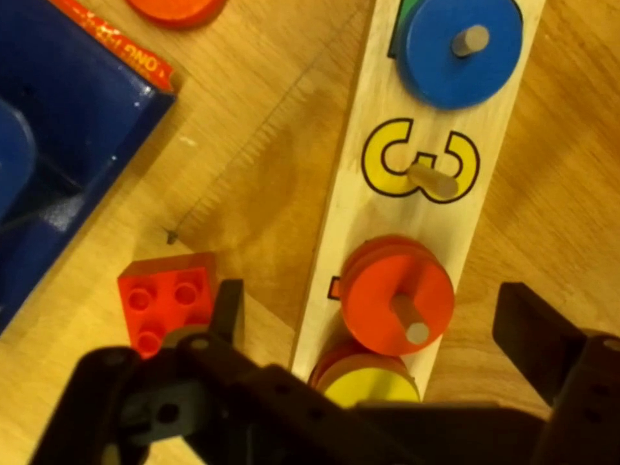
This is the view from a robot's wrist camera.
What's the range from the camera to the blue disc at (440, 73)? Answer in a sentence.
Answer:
The camera is separated from the blue disc at (440, 73) by 0.148 meters.
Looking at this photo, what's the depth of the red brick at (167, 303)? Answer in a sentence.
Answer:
The estimated depth of the red brick at (167, 303) from the camera is 0.162 meters.
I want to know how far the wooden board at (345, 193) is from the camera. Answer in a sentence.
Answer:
The z-distance from the camera to the wooden board at (345, 193) is 0.166 meters.
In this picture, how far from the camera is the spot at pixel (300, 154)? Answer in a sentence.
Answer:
The spot at pixel (300, 154) lies at roughly 0.174 meters from the camera.
